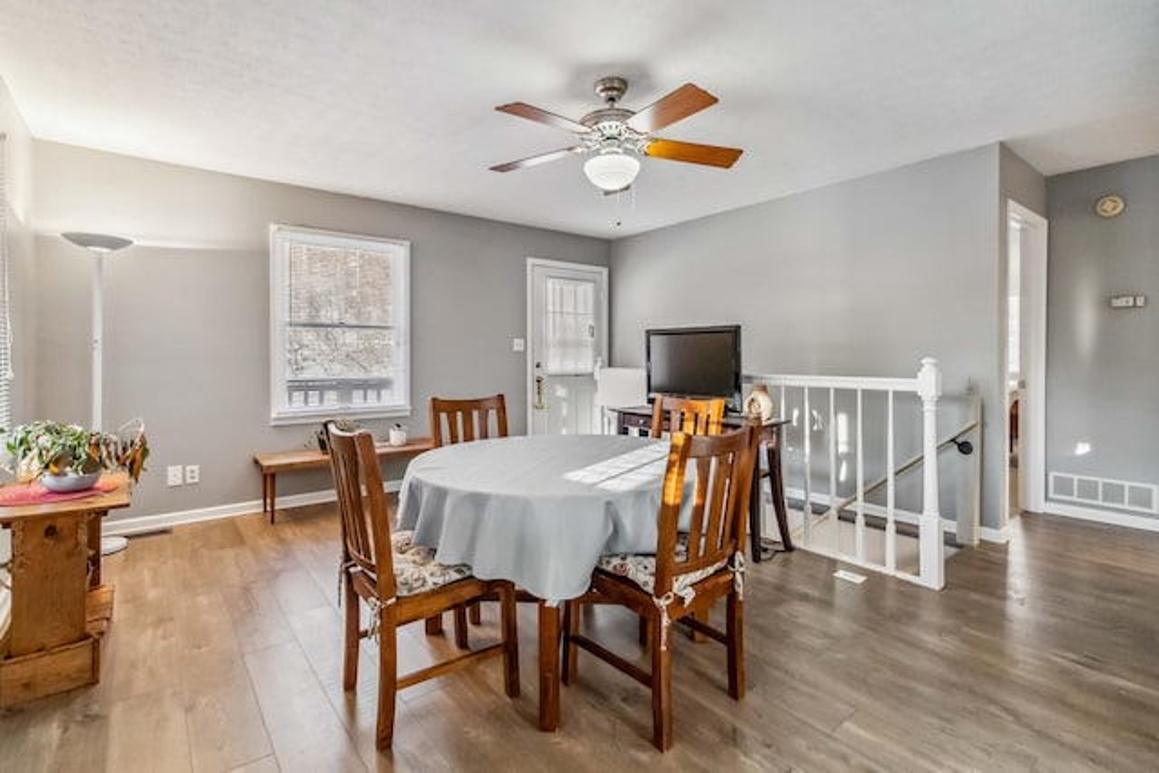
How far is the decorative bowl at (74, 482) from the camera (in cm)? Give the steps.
Endpoints: (40, 481), (99, 480)
Physical size ~ 22.1 cm
Apparent size = sqrt((99 - 40)**2 + (481 - 480)**2) = 59 px
Focal length ~ 560 px
Depth = focal length * physical size / apparent size = 560 * 22.1 / 59 = 209.8 cm
